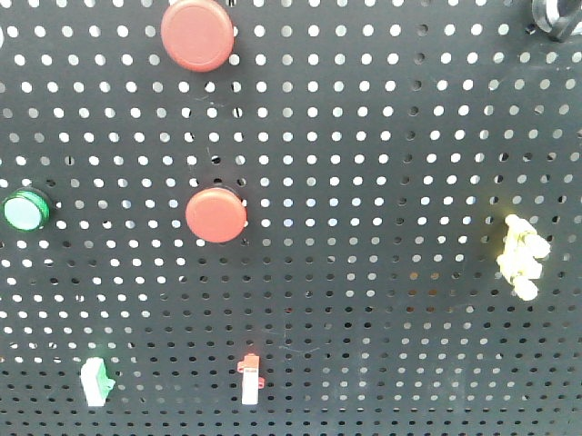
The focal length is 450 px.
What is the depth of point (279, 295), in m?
0.344
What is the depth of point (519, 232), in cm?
29.9
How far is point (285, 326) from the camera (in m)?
0.359
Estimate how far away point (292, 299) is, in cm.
34.6
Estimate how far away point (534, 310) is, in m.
0.353
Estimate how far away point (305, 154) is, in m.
0.294
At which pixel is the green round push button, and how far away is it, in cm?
(23, 210), 29.4 cm
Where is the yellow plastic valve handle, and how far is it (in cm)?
(519, 263), 30.0 cm
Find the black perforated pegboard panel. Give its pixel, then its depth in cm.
(378, 154), 29.4 cm
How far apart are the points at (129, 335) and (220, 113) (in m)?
0.199
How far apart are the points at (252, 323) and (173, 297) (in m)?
0.065
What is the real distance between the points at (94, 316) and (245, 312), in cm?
11.9
